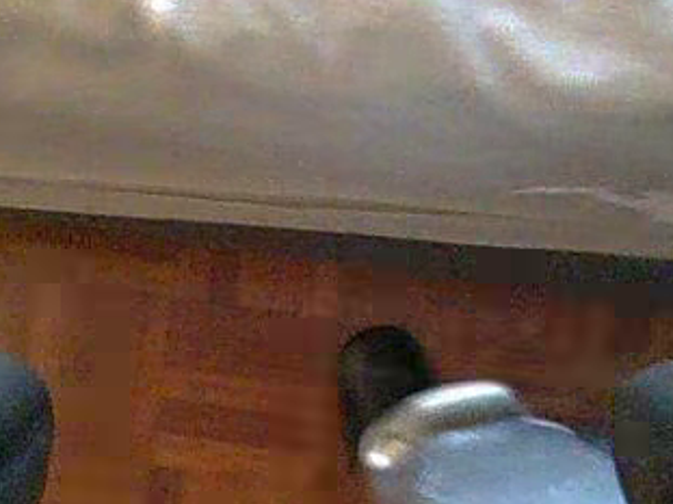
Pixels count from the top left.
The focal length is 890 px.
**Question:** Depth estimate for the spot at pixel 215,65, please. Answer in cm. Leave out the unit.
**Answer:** 24.8

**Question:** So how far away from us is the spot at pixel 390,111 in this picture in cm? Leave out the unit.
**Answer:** 26.0

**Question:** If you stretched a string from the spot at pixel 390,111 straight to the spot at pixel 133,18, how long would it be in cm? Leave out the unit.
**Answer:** 7.7

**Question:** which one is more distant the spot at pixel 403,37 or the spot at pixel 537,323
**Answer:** spot at pixel 537,323

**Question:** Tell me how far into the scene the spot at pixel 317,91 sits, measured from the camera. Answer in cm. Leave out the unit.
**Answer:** 25.4

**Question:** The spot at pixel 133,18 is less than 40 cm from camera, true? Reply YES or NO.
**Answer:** YES.

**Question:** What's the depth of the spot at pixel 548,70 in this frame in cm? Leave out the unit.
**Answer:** 24.5

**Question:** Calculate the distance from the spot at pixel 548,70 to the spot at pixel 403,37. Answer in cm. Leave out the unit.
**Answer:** 4.1

